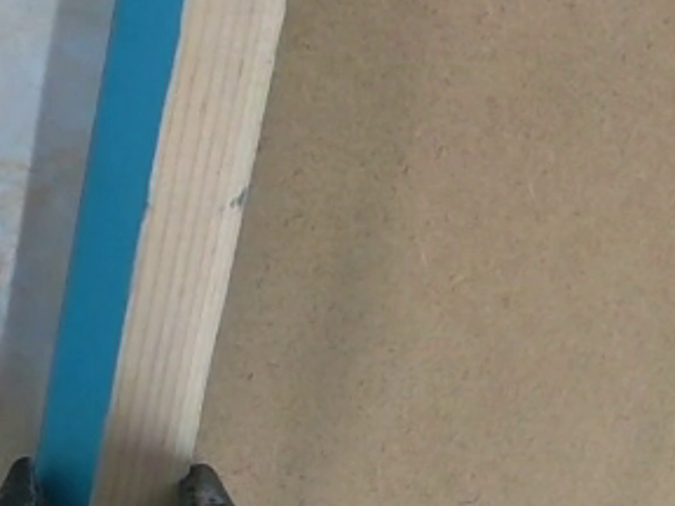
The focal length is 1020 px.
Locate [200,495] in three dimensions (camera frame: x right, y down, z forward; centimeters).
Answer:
(-1.8, 3.1, 12.8)

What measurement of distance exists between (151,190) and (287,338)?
4.0 centimetres

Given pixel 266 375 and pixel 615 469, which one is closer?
pixel 266 375

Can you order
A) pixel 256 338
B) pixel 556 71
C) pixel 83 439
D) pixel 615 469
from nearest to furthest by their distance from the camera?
pixel 83 439, pixel 256 338, pixel 556 71, pixel 615 469

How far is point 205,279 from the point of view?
0.135 m

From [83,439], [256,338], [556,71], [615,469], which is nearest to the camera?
[83,439]

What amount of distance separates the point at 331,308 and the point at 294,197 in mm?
19

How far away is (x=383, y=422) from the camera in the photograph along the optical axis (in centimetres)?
17.4

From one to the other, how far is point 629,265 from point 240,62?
0.095 m

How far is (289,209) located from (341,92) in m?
0.019

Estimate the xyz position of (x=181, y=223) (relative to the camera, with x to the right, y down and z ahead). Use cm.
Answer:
(-2.0, -0.4, 13.2)

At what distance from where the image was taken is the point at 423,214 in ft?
0.554

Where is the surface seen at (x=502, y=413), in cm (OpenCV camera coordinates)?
(2.9, 2.9, 18.9)

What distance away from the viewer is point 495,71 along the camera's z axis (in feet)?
0.561

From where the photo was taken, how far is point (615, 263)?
19.5 cm

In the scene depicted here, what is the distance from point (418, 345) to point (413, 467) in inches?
0.88

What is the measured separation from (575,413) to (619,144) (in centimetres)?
4.9

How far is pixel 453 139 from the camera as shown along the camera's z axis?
169 millimetres

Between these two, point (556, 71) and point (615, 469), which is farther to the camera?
point (615, 469)

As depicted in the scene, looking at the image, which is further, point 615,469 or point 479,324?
point 615,469

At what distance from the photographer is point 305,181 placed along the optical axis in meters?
0.155

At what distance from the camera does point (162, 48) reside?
0.130 meters

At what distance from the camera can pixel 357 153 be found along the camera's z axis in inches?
6.28
